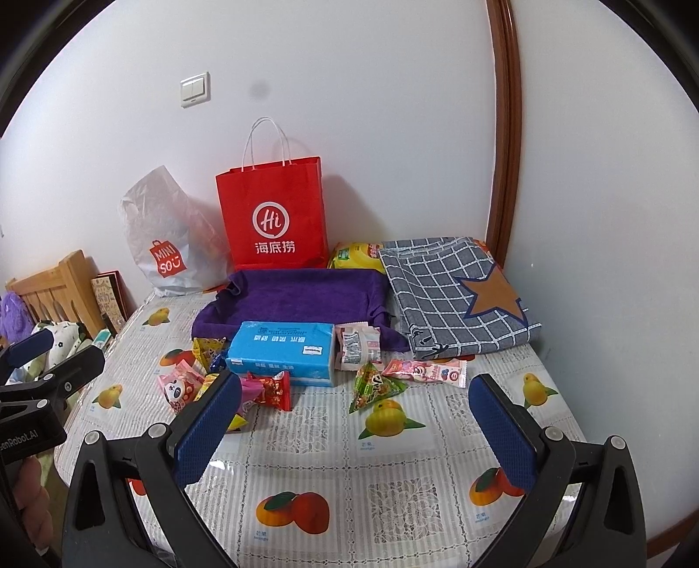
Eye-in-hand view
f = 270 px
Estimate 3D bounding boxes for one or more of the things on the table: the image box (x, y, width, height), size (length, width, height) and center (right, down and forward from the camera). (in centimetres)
green snack packet: [349, 363, 58, 51]; [8.8, 3.1, 5.5]; [3.5, 13.2, 33.7] cm

